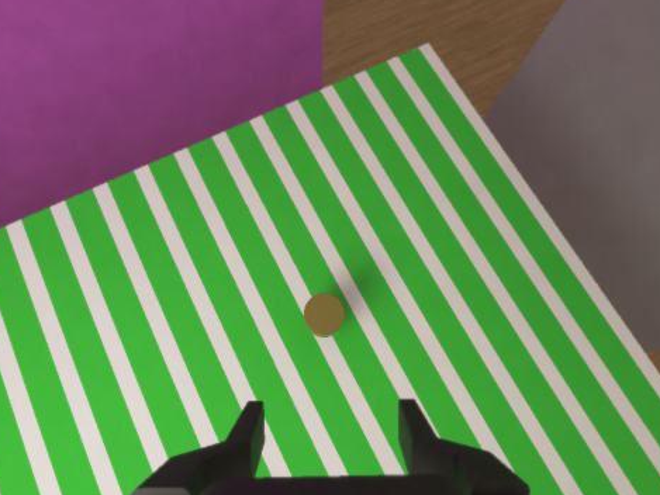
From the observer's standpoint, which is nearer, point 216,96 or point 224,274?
point 224,274

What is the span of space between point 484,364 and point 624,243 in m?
0.458

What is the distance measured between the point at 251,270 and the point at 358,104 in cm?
21.6

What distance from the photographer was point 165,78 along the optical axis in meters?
0.676

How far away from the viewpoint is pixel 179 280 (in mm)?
370

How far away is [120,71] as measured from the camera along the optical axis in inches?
24.50

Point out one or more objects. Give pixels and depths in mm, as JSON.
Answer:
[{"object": "cylinder", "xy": [324, 314], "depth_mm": 298}]

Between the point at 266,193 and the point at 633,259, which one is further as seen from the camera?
the point at 633,259

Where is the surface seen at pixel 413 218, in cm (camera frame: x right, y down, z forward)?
(8.5, -2.9, 39.2)

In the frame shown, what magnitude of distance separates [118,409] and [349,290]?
22.9 cm

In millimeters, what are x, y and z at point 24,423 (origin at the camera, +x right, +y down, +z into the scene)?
(-262, 152, 335)

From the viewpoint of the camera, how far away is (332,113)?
16.61 inches

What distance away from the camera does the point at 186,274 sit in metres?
0.372

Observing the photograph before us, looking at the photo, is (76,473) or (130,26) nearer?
(76,473)

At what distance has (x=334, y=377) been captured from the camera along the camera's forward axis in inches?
13.76

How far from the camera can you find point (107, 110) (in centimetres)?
67.8

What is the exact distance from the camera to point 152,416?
338 millimetres

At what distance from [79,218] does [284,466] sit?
30.5 cm
